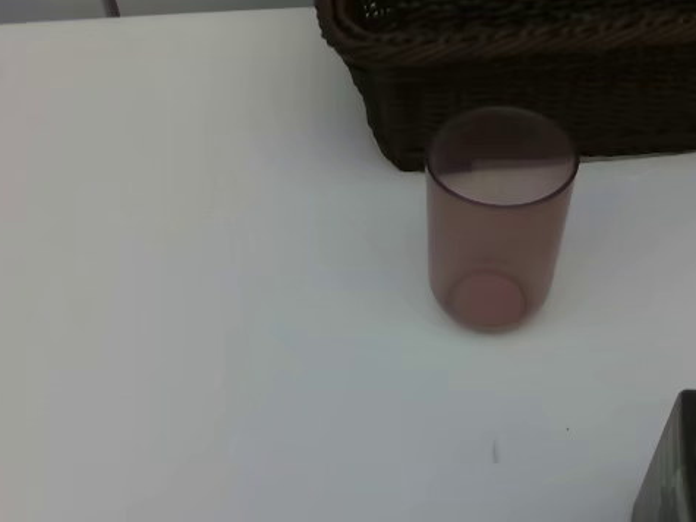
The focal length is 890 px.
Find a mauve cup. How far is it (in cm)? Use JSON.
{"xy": [504, 163], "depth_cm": 39.8}
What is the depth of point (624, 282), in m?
0.46
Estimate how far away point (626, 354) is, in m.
0.43
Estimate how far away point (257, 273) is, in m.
0.47
